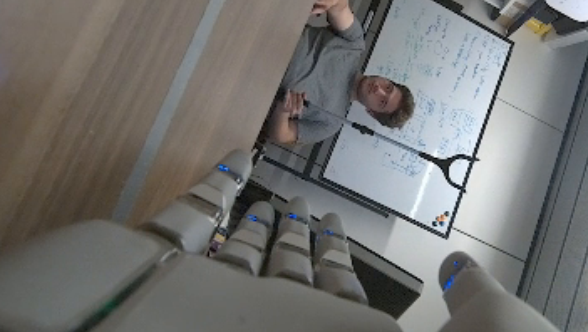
Where along the depth axis is the point at (139, 32), counting from the camera?
=> Depth: 0.2 meters.
Give an estimate of the distance between the point at (433, 32) and the point at (476, 128).
=> Roughly 0.6 meters in a straight line.
what is distance of the point at (374, 237) to the camera
=> 2.2 meters or so.
